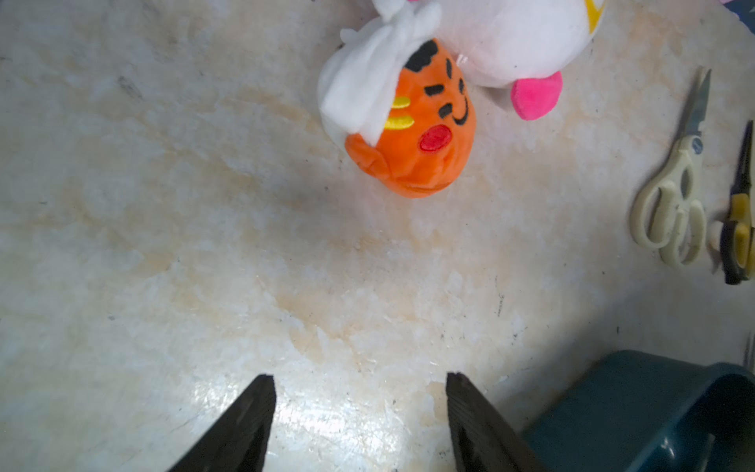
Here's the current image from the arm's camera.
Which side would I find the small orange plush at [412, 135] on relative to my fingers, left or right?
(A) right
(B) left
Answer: A
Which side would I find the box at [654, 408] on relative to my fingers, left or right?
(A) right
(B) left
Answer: A
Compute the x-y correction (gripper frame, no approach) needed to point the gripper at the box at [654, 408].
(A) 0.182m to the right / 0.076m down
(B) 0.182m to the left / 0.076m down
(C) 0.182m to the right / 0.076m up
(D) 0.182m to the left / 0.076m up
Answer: A
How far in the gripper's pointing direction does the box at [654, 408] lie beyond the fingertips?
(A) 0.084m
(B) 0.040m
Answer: B
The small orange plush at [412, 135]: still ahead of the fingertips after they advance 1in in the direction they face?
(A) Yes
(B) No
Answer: A
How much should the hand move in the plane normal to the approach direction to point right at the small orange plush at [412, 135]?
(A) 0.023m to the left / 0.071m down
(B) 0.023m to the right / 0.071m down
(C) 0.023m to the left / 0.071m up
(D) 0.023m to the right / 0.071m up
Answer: D
